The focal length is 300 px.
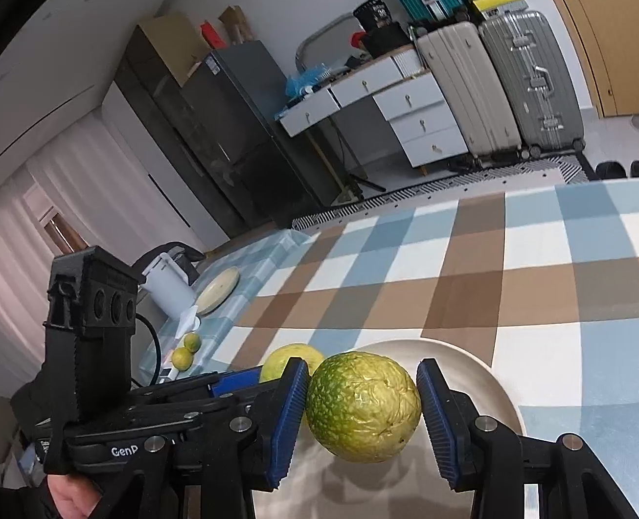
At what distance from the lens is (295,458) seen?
0.202 metres

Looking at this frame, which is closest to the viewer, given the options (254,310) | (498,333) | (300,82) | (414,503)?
(414,503)

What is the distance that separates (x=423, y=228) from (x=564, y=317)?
0.225 m

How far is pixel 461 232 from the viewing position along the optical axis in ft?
1.025

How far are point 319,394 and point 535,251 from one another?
0.241m

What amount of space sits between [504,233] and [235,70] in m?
2.053

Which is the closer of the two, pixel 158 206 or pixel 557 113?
pixel 557 113

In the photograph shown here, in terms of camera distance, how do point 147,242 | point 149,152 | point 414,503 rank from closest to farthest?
point 414,503 → point 149,152 → point 147,242

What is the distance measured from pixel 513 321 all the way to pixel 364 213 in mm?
1595

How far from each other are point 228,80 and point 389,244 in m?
1.903

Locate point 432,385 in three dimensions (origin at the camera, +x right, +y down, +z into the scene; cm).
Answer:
(3.8, 4.3, 9.1)

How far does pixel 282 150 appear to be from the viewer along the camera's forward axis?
6.329 feet

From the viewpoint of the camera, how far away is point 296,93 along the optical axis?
5.805 ft

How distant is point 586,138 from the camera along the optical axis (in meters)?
1.050

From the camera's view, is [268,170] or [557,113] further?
[268,170]

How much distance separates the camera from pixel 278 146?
1.915 m

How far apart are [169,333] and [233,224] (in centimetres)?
205.6

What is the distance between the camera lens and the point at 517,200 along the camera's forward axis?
29.5cm

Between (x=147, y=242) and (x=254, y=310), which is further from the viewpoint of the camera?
(x=147, y=242)

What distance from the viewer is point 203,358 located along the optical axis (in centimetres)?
67.2

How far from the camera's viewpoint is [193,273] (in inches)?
66.08

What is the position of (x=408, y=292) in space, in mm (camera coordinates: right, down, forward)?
(89, 32, 289)

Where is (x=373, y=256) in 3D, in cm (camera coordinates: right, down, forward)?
(7.0, -0.5, 38.5)
